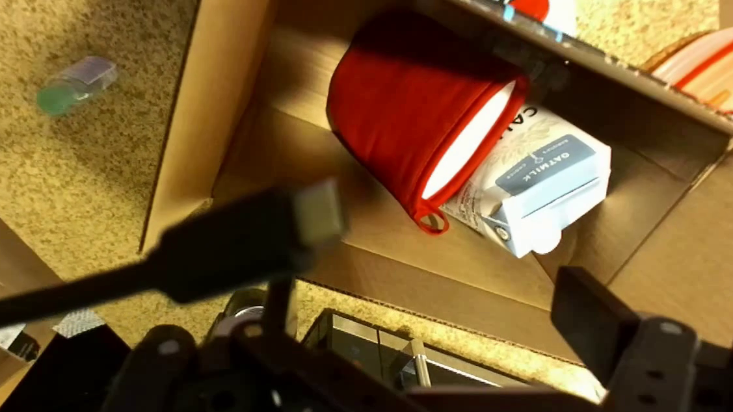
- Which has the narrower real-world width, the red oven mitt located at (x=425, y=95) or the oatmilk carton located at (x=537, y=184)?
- the oatmilk carton
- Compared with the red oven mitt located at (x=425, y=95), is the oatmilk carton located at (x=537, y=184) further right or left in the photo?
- right
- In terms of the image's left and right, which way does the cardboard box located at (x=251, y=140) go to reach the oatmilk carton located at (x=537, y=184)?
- right
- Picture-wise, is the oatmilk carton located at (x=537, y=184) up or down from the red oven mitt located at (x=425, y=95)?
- down
